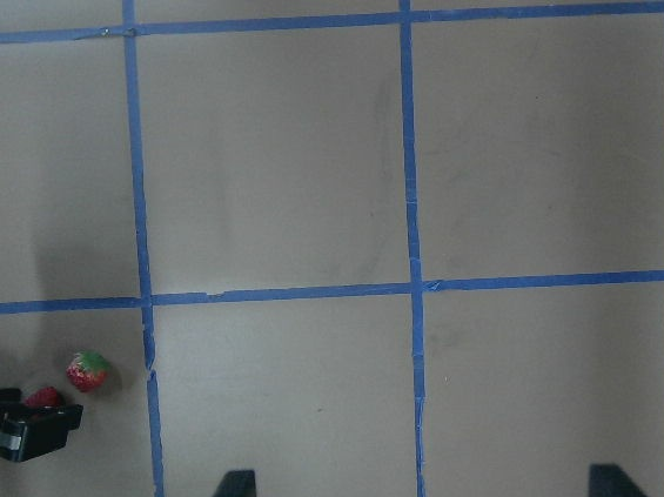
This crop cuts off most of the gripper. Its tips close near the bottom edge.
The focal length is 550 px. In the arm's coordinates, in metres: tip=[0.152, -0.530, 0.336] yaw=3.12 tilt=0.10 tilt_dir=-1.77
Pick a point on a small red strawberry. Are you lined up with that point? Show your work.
Small red strawberry: pixel (87, 370)
Spot straight below the gripper: (389, 345)
Error right in the image ≈ -0.260 m
Error up in the image ≈ -0.013 m
Image right, in the arm's axes = (cos(yaw), sin(yaw)) = (cos(3.12), sin(3.12)) = (-1.000, 0.022)
Image up, in the arm's axes = (-sin(yaw), cos(yaw)) = (-0.022, -1.000)
Move = error right × image right + error up × image up = -0.260 × (-1.000, 0.022) + (-0.013) × (-0.022, -1.000) = (0.260, 0.007) m
New position = tip + move = (0.152, -0.530) + (0.260, 0.007) = (0.412, -0.523) m
Distance to move = √(0.260² + 0.007²) = 0.260 m
Lined up (within 0.02 m)? 0.260 ≥ 0.02, so no
